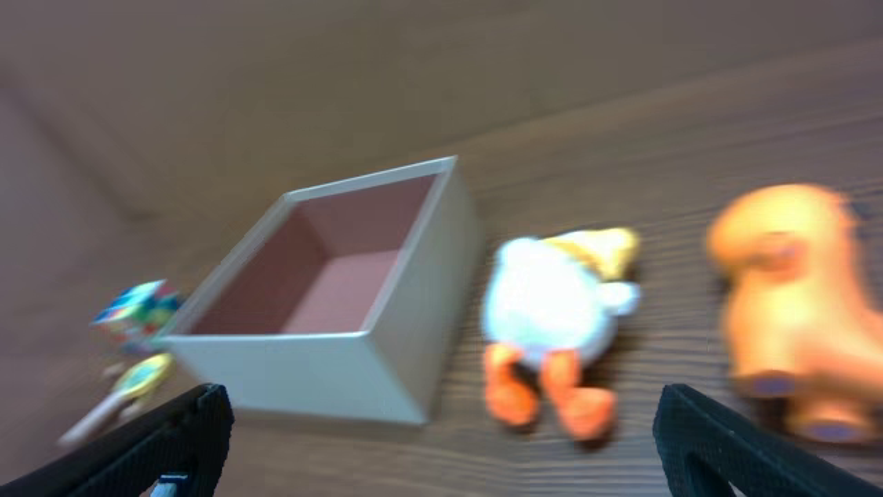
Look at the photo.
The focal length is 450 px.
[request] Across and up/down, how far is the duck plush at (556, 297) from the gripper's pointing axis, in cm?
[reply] 6.6 centimeters right, 5.9 centimeters down
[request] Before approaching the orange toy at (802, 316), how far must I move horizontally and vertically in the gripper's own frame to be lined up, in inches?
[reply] 6.1 inches right, 1.3 inches down
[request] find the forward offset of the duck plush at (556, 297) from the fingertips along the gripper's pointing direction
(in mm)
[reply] 145 millimeters
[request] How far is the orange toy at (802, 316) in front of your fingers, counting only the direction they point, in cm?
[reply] 8.8 centimeters
